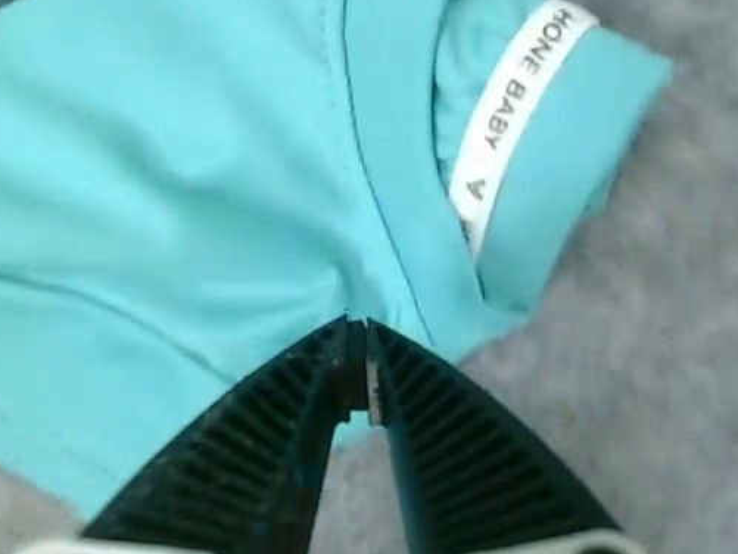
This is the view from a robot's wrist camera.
### Which is the far one, point <399, 441> or point <420, 78>?
Point <420, 78>.

### Does point <335, 47> fall at a range of less than 10cm from the camera? Return a boolean.
False

### Point <402, 336> or point <243, 438>: which one is nearer the camera?
Point <243, 438>.

### distance from point <610, 140> to the neck label at <508, 99>? Roughly is fine.
Roughly 2cm.

### farther from camera: point <610, 140> than point <95, 407>? Return a boolean.
False

